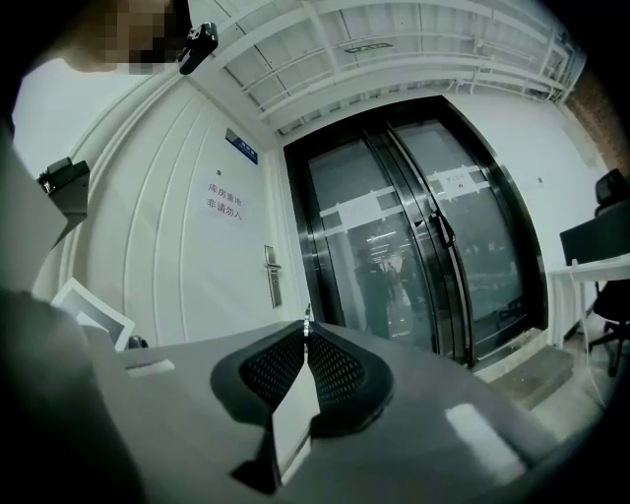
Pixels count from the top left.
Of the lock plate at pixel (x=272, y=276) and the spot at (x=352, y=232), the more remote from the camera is the spot at (x=352, y=232).
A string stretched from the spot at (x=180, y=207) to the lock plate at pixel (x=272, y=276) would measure 52.0 centimeters.
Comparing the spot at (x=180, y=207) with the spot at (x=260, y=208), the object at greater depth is the spot at (x=260, y=208).
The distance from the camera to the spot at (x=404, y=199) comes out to 99.7 centimeters.
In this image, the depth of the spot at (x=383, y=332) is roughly 93.3 centimeters.
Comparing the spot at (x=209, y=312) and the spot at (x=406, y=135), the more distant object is the spot at (x=406, y=135).
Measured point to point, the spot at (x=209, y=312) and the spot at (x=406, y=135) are 187.2 centimeters apart.
